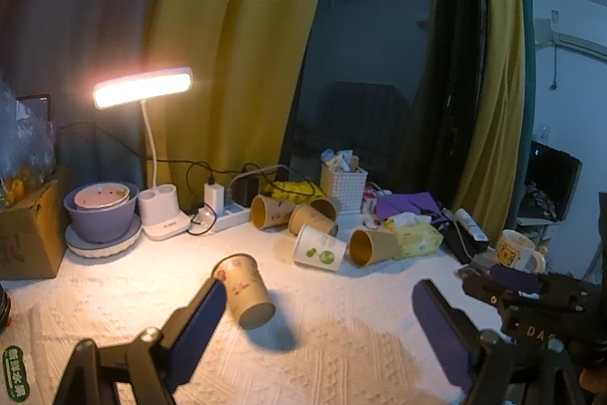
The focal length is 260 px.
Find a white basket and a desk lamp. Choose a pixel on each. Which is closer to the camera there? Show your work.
White basket: at (346, 187), depth ≈ 65.5 cm
Desk lamp: at (162, 217), depth ≈ 46.9 cm
Compare the depths: 46.9 < 65.5
Answer: desk lamp
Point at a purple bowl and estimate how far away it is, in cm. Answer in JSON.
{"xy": [103, 225], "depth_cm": 33.3}
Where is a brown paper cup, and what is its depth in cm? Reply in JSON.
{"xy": [249, 302], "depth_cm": 28.4}
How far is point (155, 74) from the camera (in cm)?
26.7
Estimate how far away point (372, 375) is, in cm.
26.4
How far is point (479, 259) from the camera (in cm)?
49.8
